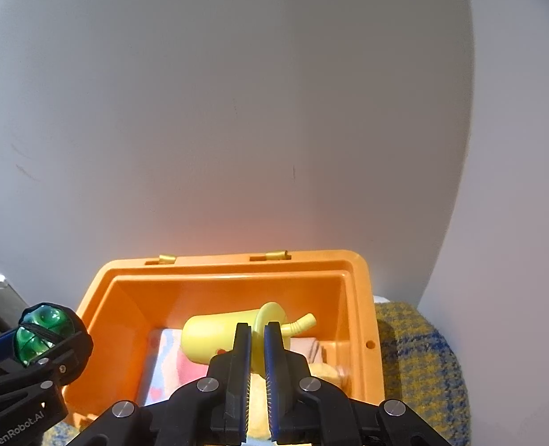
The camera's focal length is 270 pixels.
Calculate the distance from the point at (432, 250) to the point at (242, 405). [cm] About 35.2cm.
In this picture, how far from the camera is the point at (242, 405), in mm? About 65mm.
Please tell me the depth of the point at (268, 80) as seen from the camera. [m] About 0.226m.
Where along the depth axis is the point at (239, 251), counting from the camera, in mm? About 348mm.
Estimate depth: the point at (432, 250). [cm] About 33.3cm.
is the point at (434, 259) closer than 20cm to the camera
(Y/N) N.
